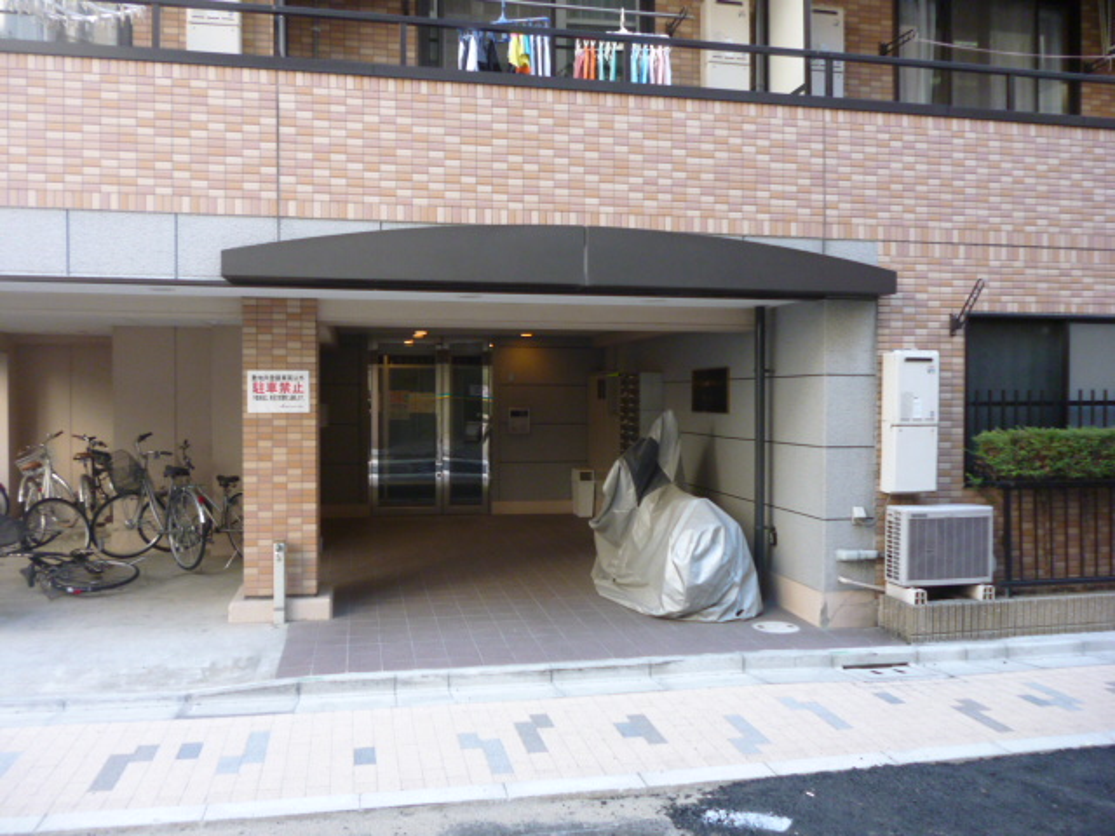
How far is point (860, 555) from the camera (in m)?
6.198
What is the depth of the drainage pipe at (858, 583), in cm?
616.5
